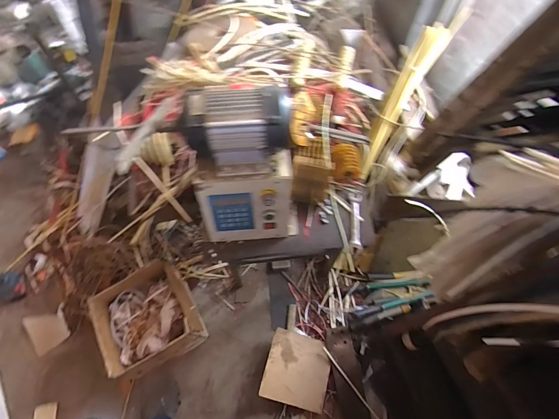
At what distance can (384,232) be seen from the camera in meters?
1.20

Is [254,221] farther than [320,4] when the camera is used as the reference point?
No

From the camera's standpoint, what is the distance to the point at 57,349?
1254 mm

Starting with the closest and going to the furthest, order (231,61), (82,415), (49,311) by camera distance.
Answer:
(231,61) < (82,415) < (49,311)

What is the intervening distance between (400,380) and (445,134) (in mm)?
845

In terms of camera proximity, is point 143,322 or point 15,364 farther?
point 15,364

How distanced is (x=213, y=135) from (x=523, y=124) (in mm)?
578

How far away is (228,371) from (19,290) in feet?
3.06

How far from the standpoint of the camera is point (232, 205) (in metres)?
0.77

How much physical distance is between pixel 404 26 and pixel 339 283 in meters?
1.16

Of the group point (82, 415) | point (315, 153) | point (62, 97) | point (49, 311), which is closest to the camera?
point (315, 153)

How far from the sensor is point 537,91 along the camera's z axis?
58.7 cm

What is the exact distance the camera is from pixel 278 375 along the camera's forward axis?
1180mm

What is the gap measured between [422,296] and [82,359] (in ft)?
4.29

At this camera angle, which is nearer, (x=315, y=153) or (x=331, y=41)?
(x=315, y=153)

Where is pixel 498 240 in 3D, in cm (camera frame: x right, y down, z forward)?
(36.1, 5.1, 53.2)

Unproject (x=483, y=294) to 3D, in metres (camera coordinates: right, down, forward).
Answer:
(0.386, 0.161, 0.611)

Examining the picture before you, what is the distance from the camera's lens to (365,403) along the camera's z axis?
44.81 inches

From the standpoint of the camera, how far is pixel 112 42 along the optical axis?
121.2cm

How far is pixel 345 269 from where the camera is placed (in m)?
1.34

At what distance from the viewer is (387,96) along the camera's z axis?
1276 mm

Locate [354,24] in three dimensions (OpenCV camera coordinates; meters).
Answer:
(0.312, -0.769, 1.344)

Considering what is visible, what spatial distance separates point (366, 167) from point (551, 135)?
80.8 cm
